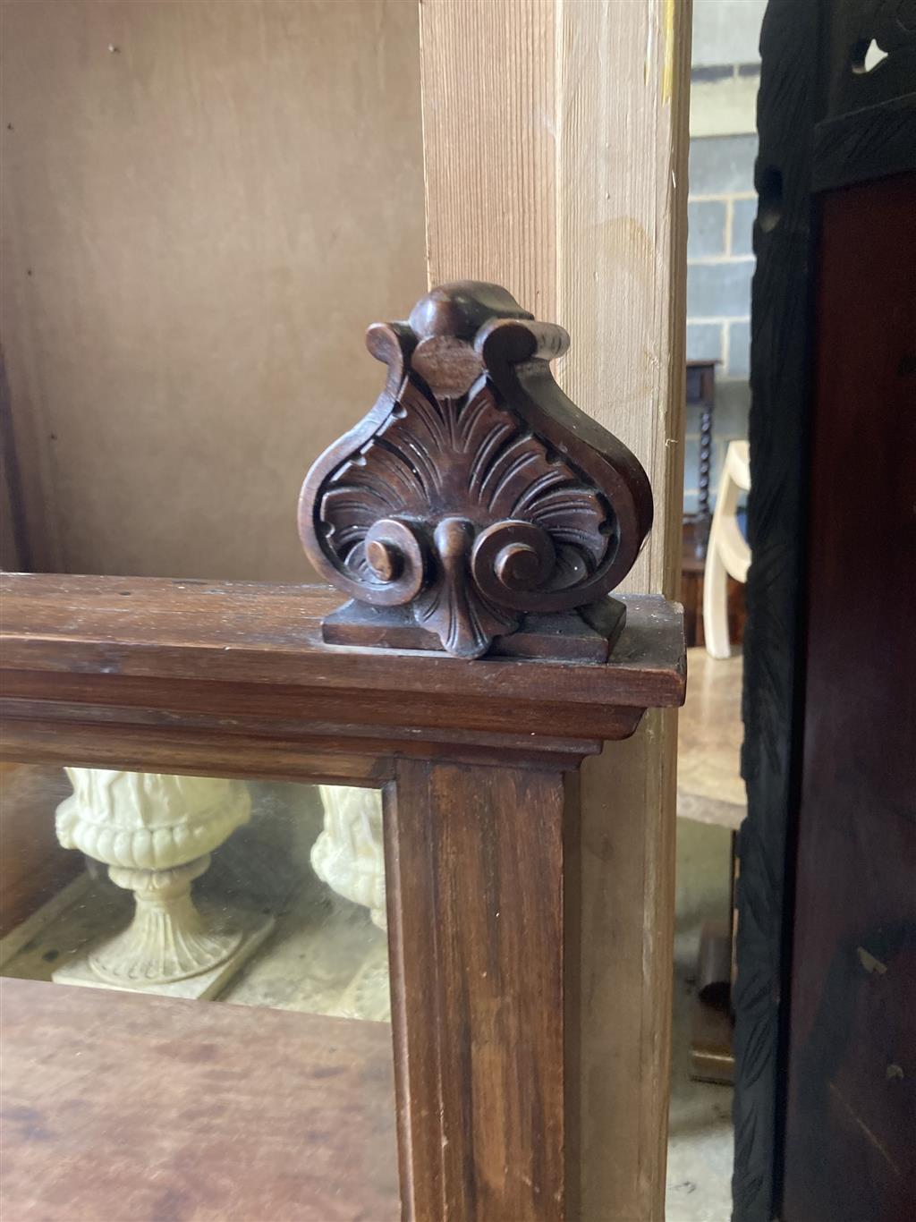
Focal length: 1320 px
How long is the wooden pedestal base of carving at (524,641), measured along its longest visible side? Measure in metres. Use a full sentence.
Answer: Judging from the image, the wooden pedestal base of carving at (524,641) is about 0.103 meters long.
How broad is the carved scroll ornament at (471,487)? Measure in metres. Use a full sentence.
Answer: Edge to edge, the carved scroll ornament at (471,487) spans 0.124 meters.
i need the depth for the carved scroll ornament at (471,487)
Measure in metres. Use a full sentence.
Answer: The distance from the camera to the carved scroll ornament at (471,487) is 0.449 meters.
